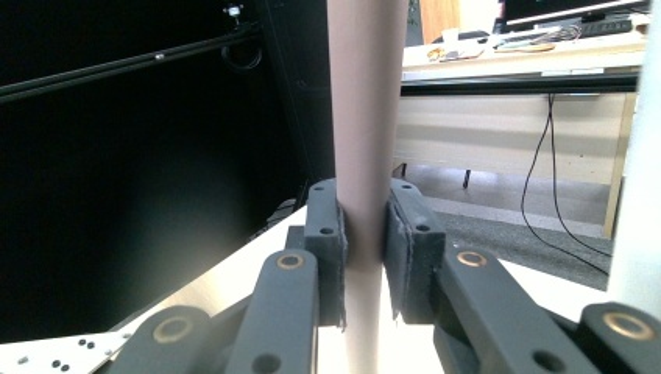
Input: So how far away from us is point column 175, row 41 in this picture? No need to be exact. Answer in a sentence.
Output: It's about 1.3 m away.
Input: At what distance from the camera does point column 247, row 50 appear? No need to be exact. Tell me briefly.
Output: Somewhere near 1.5 m.
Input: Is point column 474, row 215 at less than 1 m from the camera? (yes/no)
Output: No
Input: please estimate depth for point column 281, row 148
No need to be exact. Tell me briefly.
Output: Around 1.7 m.
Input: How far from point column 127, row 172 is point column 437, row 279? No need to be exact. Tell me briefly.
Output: Just about 1.4 m.
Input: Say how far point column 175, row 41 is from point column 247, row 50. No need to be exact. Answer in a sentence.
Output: I get 0.3 m.
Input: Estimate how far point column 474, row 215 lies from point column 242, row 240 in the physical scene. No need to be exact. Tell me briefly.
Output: Best guess: 1.2 m.
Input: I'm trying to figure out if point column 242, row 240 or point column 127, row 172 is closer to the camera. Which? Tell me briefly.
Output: Point column 127, row 172, I think.
